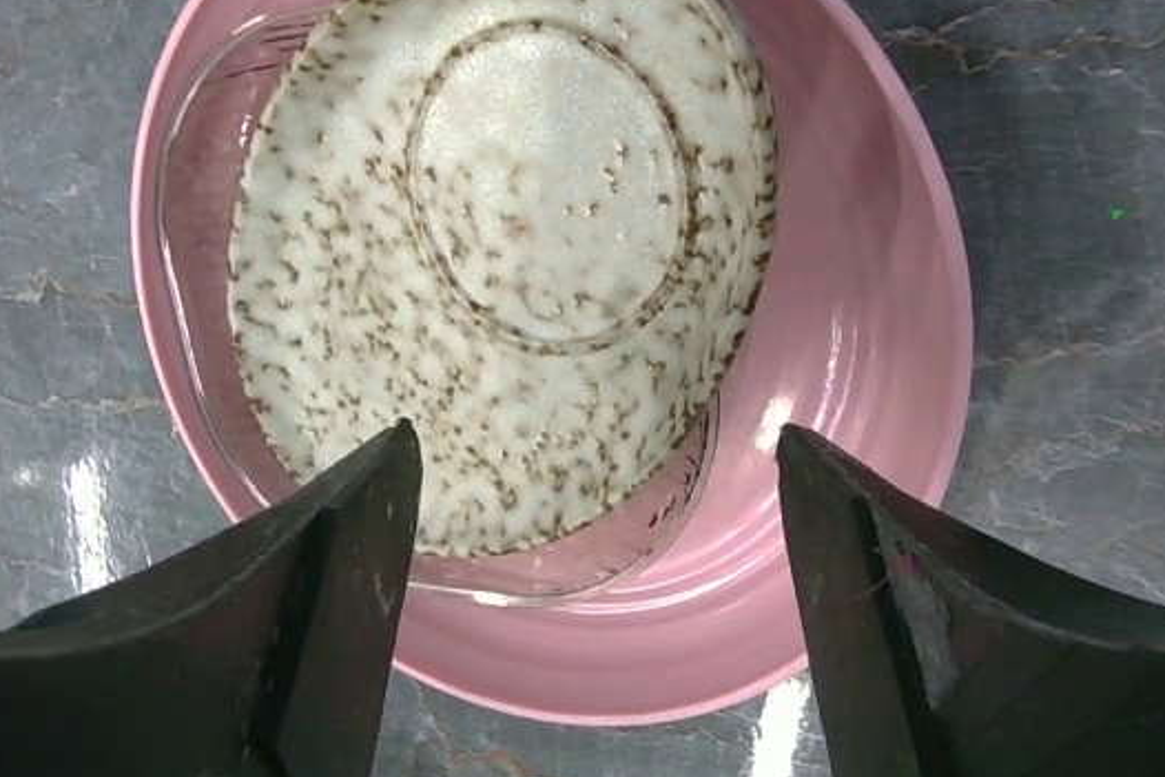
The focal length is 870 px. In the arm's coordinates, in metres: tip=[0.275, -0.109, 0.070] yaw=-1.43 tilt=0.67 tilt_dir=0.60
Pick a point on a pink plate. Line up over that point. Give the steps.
Pink plate: pixel (858, 353)
Where the gripper would land: (646, 394)
Error right in the picture ≈ 0.040 m
Error up in the picture ≈ 0.005 m
Picture right, in the arm's axes = (cos(yaw), sin(yaw)) = (cos(-1.43), sin(-1.43)) = (0.140, -0.990)
Picture up, in the arm's axes = (-sin(yaw), cos(yaw)) = (0.990, 0.140)
Move = error right * picture right + error up * picture up = 0.040 * (0.140, -0.990) + 0.005 * (0.990, 0.140) = (0.011, -0.039) m
Goal = tip + move = (0.275, -0.109) + (0.011, -0.039) = (0.286, -0.148) m
Length of the move = sqrt(0.011^2 + (-0.039)^2) = 0.041 m
Already lined up (within 0.02 m)? 0.041 >= 0.02, so no
